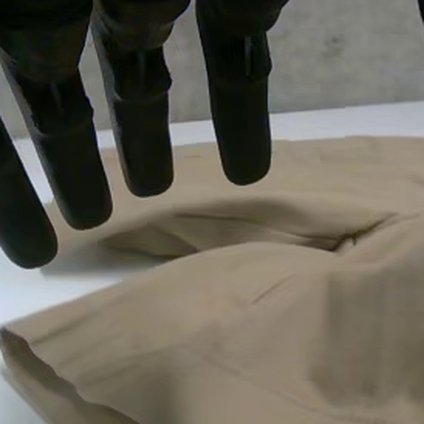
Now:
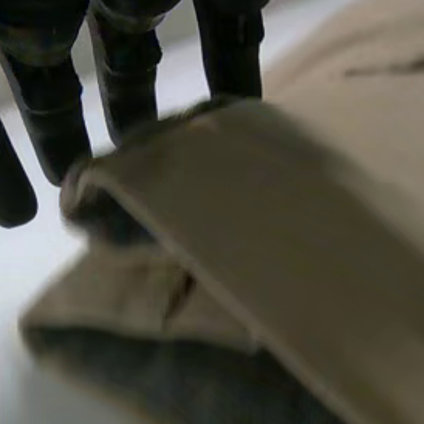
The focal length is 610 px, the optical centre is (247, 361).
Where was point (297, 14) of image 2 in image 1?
out of view
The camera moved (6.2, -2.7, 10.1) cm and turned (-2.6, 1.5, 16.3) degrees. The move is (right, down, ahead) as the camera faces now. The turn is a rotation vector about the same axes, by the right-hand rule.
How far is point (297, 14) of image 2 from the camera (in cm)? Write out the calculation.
In image 1: out of view, so can't triangulate
Depth ≈ 66.5 cm
